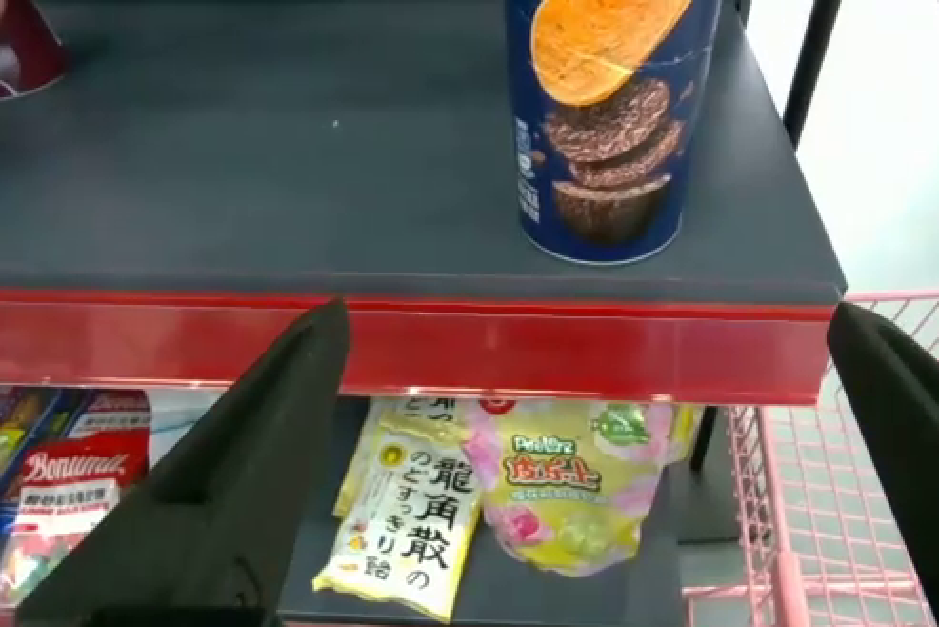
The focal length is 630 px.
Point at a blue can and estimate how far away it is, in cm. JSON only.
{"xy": [606, 56], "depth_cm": 17.6}
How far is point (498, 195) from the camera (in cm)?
26.6
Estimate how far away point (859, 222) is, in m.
1.825
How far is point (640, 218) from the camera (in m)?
0.219
